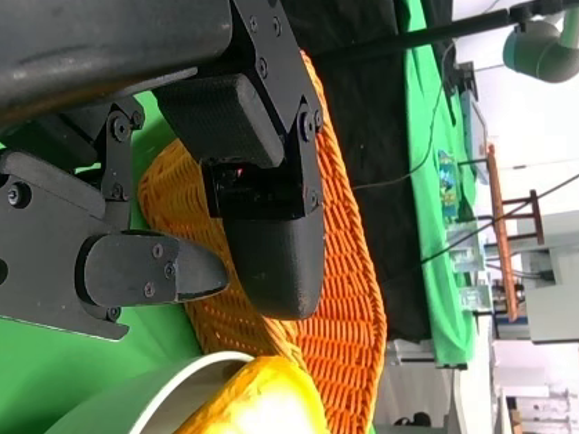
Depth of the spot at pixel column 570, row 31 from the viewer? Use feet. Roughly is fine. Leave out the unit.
4
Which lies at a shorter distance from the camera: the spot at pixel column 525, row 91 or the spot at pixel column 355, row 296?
spot at pixel column 355, row 296
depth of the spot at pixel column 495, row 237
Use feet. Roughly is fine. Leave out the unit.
4
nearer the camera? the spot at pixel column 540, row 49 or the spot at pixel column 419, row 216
spot at pixel column 419, row 216
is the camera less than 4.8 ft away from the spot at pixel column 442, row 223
Yes.
